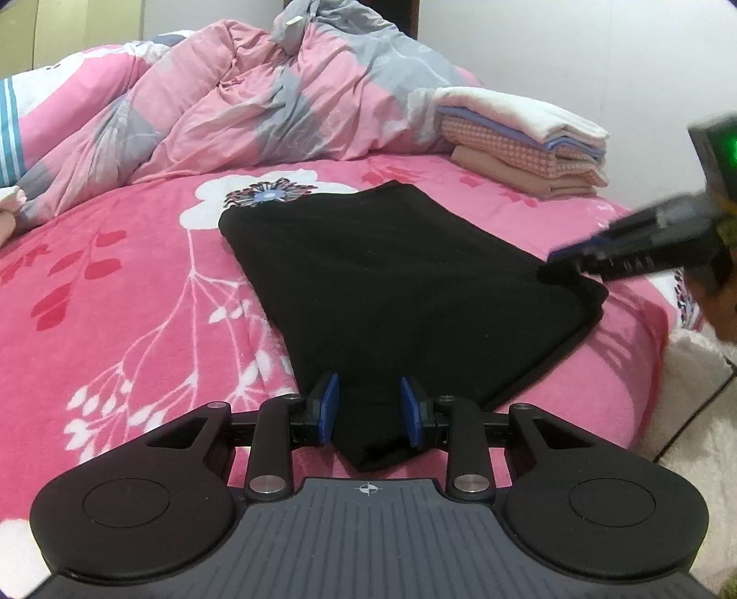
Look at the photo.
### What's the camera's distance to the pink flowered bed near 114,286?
24.1 centimeters from the camera.

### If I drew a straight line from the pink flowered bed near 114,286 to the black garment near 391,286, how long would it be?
Around 23.6 centimeters, point to point.

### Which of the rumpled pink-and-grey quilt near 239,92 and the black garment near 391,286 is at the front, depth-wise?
The black garment is closer to the camera.

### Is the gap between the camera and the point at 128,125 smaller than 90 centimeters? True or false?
True

